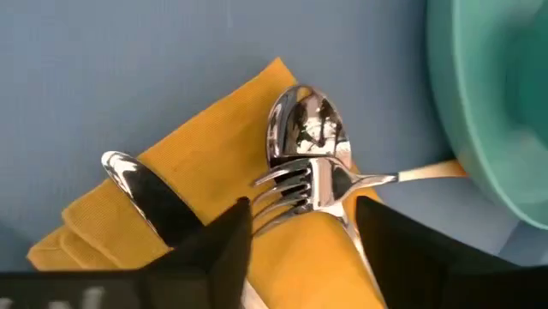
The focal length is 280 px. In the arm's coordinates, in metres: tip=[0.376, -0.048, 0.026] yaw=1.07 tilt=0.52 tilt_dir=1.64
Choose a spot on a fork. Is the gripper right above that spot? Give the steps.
Fork: at (294, 185)
Going straight down, the gripper lands at: (288, 200)
Error right in the picture ~ 0.001 m
Error up in the picture ~ 0.006 m
Picture right, in the arm's axes = (cos(yaw), sin(yaw)) = (cos(1.07), sin(1.07)) = (0.480, 0.877)
Picture up, in the arm's axes = (-sin(yaw), cos(yaw)) = (-0.877, 0.480)
Move = error right * picture right + error up * picture up = 0.001 * (0.480, 0.877) + 0.006 * (-0.877, 0.480) = (-0.005, 0.004) m
New position = tip + move = (0.376, -0.048) + (-0.005, 0.004) = (0.371, -0.044) m
Distance to move = sqrt((-0.005)**2 + 0.004**2) = 0.006 m
Lined up (within 0.02 m)? 0.006 < 0.02, so yes
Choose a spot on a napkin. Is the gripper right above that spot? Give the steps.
Napkin: at (205, 163)
Going straight down, the gripper lands at: (288, 200)
Error right in the picture ~ -0.033 m
Error up in the picture ~ 0.016 m
Picture right, in the arm's axes = (cos(yaw), sin(yaw)) = (cos(1.07), sin(1.07)) = (0.480, 0.877)
Picture up, in the arm's axes = (-sin(yaw), cos(yaw)) = (-0.877, 0.480)
Move = error right * picture right + error up * picture up = -0.033 * (0.480, 0.877) + 0.016 * (-0.877, 0.480) = (-0.030, -0.021) m
New position = tip + move = (0.376, -0.048) + (-0.030, -0.021) = (0.346, -0.069) m
Distance to move = sqrt((-0.030)**2 + (-0.021)**2) = 0.037 m
Lined up (within 0.02 m)? 0.037 >= 0.02, so no
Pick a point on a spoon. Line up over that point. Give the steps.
Spoon: at (306, 124)
Going straight down, the gripper lands at: (288, 200)
Error right in the picture ~ 0.006 m
Error up in the picture ~ 0.032 m
Picture right, in the arm's axes = (cos(yaw), sin(yaw)) = (cos(1.07), sin(1.07)) = (0.480, 0.877)
Picture up, in the arm's axes = (-sin(yaw), cos(yaw)) = (-0.877, 0.480)
Move = error right * picture right + error up * picture up = 0.006 * (0.480, 0.877) + 0.032 * (-0.877, 0.480) = (-0.025, 0.021) m
New position = tip + move = (0.376, -0.048) + (-0.025, 0.021) = (0.351, -0.027) m
Distance to move = sqrt((-0.025)**2 + 0.021**2) = 0.033 m
Lined up to begin with (within 0.02 m)? 0.033 >= 0.02, so no
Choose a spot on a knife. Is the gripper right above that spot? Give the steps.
Knife: at (128, 174)
Going straight down, the gripper lands at: (288, 200)
Error right in the picture ~ -0.061 m
Error up in the picture ~ 0.013 m
Picture right, in the arm's axes = (cos(yaw), sin(yaw)) = (cos(1.07), sin(1.07)) = (0.480, 0.877)
Picture up, in the arm's axes = (-sin(yaw), cos(yaw)) = (-0.877, 0.480)
Move = error right * picture right + error up * picture up = -0.061 * (0.480, 0.877) + 0.013 * (-0.877, 0.480) = (-0.041, -0.047) m
New position = tip + move = (0.376, -0.048) + (-0.041, -0.047) = (0.335, -0.095) m
Distance to move = sqrt((-0.041)**2 + (-0.047)**2) = 0.062 m
Lined up (within 0.02 m)? 0.062 >= 0.02, so no
